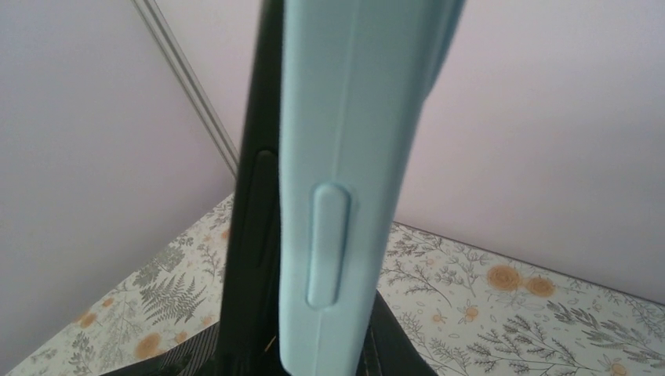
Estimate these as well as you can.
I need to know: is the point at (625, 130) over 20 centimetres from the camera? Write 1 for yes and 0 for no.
1
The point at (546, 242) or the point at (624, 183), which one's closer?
the point at (624, 183)
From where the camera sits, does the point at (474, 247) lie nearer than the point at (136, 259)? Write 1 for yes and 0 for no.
1
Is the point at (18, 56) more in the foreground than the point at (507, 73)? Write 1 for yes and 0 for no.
0
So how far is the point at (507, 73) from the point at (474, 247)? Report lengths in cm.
26.0 centimetres
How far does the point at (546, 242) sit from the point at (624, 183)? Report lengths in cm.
12.1 centimetres
